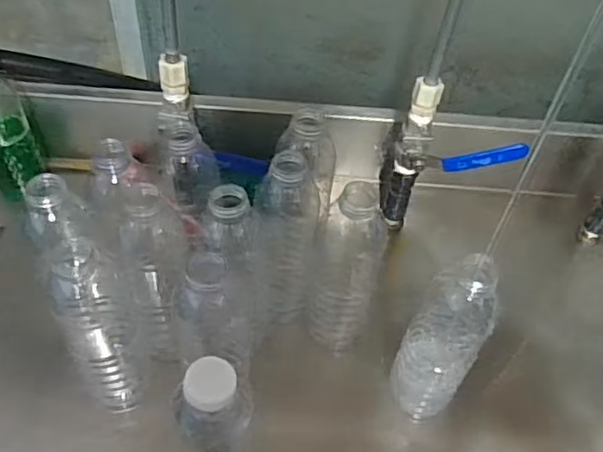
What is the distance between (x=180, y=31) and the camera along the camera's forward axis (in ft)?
2.40

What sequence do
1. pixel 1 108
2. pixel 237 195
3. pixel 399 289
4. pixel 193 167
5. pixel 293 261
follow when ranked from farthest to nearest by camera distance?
pixel 399 289 → pixel 1 108 → pixel 293 261 → pixel 193 167 → pixel 237 195

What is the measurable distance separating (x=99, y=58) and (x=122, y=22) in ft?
0.42

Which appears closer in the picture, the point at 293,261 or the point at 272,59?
the point at 293,261

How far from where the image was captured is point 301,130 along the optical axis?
518 millimetres

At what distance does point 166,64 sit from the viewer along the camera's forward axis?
0.56 metres

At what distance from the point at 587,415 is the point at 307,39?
0.54 metres

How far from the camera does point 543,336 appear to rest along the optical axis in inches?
25.87

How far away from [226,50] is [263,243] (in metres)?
0.34

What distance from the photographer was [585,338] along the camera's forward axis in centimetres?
65.1

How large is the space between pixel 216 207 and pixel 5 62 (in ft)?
1.14

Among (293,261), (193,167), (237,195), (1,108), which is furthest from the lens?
(1,108)

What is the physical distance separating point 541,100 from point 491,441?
433 mm

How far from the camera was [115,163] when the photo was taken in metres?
0.49

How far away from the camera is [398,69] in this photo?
29.45 inches

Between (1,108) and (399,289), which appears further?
(399,289)

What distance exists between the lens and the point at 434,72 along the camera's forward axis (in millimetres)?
561

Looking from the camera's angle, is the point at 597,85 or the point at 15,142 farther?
the point at 597,85

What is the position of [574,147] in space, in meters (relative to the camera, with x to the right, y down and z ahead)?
(0.344, -0.100, 0.742)

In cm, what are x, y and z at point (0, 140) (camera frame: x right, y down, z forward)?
(-33.0, -9.4, 64.5)

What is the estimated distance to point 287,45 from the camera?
762 millimetres

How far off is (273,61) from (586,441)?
564 millimetres

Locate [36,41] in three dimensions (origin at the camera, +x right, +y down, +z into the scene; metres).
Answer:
(-0.373, -0.260, 0.829)
